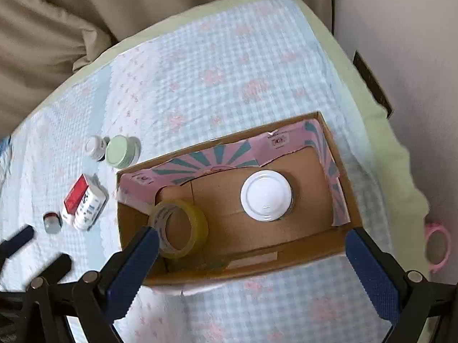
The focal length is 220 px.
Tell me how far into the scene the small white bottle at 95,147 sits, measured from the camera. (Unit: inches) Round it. The depth is 16 in.
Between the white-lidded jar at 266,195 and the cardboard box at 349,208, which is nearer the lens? The cardboard box is closer to the camera.
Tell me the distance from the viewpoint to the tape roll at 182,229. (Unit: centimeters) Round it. Somewhere near 35 cm.
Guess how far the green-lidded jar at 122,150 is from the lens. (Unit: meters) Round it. Depth: 0.39 m.
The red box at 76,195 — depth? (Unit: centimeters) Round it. I'd say 39 cm.
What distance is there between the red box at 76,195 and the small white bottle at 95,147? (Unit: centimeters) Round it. I get 13 cm.
